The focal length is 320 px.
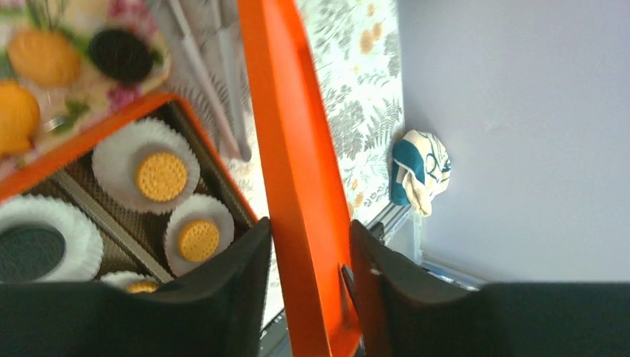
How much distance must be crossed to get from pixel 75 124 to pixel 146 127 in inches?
2.17

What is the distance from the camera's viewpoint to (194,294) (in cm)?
6.2

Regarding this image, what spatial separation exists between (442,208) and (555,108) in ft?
1.14

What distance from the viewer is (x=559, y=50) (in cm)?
54.1

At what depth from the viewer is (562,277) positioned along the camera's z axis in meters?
0.72

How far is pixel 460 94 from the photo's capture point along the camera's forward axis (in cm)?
67.6

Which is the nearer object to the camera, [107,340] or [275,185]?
[107,340]

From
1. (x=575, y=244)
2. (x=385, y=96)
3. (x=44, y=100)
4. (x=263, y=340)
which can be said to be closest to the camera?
(x=44, y=100)

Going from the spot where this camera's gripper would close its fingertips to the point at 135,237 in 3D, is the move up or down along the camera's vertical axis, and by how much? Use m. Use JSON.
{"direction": "down", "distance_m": 0.034}

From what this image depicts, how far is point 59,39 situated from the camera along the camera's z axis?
239mm

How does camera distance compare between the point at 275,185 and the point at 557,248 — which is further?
the point at 557,248

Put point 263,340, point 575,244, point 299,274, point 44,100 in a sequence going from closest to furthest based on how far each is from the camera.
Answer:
point 299,274, point 44,100, point 263,340, point 575,244

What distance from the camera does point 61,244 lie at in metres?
0.26

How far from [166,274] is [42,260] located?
9.9 cm

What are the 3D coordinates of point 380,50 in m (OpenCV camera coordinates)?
(0.118, -0.243, 0.588)

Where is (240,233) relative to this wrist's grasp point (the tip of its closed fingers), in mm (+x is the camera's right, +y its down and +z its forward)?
(-91, 45, 241)

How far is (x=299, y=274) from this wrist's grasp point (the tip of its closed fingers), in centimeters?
2.7

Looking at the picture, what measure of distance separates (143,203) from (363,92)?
1.344 ft

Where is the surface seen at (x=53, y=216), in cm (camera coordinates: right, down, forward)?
(-21.5, 2.8, 25.7)

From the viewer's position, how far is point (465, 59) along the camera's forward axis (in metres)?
0.64

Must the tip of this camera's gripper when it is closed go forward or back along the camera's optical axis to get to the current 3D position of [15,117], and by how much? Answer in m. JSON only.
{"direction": "forward", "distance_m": 0.074}

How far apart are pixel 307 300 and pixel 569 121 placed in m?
0.67

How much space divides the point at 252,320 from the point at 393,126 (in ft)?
2.06

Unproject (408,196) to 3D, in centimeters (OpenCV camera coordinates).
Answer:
(20.0, 3.2, 70.0)

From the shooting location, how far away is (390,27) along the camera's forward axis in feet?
1.96

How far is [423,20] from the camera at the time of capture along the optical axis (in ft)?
2.13
